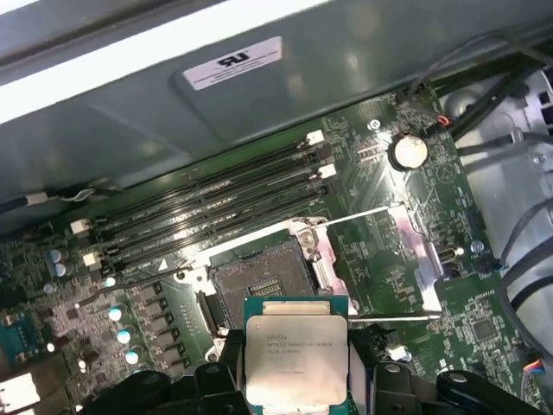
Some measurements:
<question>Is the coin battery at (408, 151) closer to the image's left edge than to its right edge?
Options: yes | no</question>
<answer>no</answer>
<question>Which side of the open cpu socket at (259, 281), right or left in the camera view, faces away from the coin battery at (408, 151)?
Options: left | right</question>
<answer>left</answer>
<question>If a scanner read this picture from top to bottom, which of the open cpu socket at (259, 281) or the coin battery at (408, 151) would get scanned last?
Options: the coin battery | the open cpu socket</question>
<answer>the open cpu socket</answer>
